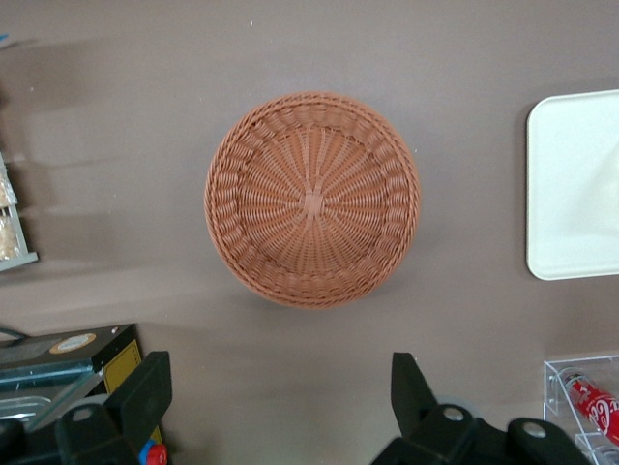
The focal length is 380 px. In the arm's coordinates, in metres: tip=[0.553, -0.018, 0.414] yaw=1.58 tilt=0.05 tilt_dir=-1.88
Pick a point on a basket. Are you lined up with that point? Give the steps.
Basket: pixel (312, 193)
Spot straight below the gripper: (314, 232)
Error right in the picture ≈ -0.002 m
Error up in the picture ≈ 0.058 m
Picture right, in the arm's axes = (cos(yaw), sin(yaw)) = (cos(1.58), sin(1.58)) = (-0.009, 1.000)
Picture up, in the arm's axes = (-sin(yaw), cos(yaw)) = (-1.000, -0.009)
Move = error right × picture right + error up × picture up = -0.002 × (-0.009, 1.000) + 0.058 × (-1.000, -0.009) = (-0.058, -0.003) m
Goal = tip + move = (0.553, -0.018) + (-0.058, -0.003) = (0.495, -0.021) m
Distance to move = √((-0.058)² + (-0.003)²) = 0.058 m
Lined up (within 0.02 m)? 0.058 ≥ 0.02, so no
